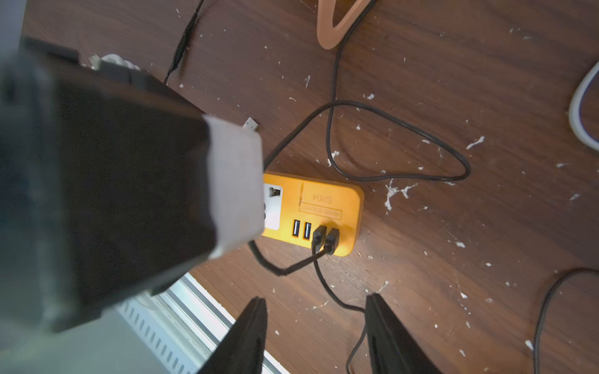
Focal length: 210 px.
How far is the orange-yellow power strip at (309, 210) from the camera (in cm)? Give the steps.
Physical size ≈ 5.0 cm
Endpoints: (304, 246), (315, 179)
Size in pixels = √((315 − 304)² + (246 − 179)²) = 68 px
Depth = focal length × physical size ÷ size in pixels = 210 × 5.0 ÷ 68 = 15.4 cm
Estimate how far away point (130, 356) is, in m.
0.29
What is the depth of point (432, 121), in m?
0.16
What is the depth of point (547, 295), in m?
0.14
